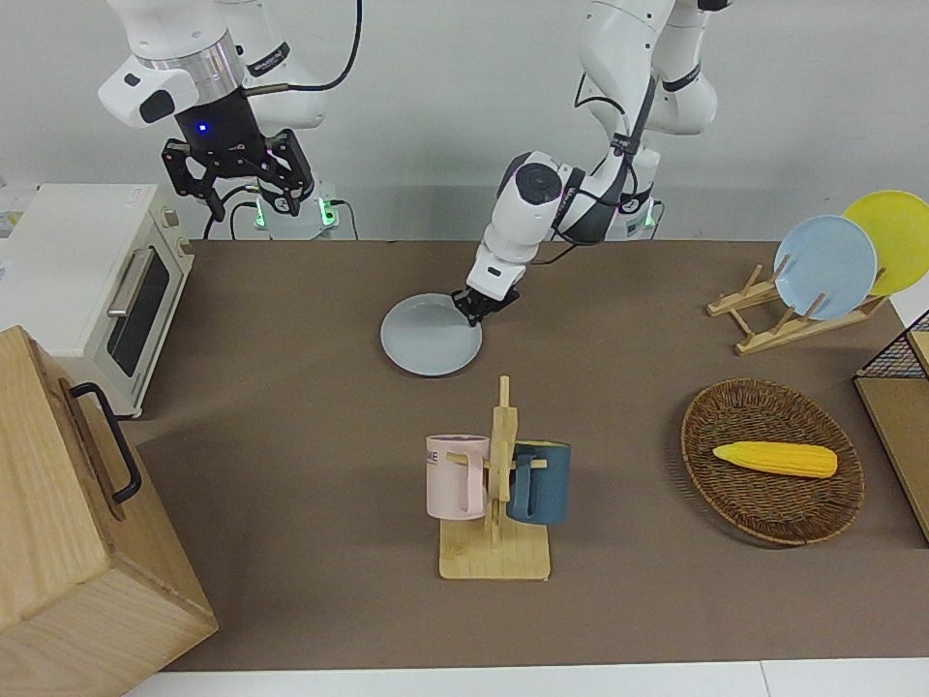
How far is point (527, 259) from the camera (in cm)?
92.6
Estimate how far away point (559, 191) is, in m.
0.835
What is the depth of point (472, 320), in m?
1.106
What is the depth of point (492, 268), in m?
0.919
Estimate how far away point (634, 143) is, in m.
0.877
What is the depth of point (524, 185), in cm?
82.6
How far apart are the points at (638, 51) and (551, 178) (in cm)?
21.1
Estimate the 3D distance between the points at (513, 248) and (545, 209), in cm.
8.7
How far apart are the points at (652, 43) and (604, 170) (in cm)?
18.1
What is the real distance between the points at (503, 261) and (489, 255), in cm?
2.6
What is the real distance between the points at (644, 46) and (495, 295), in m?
0.406
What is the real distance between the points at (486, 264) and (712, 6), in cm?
50.5
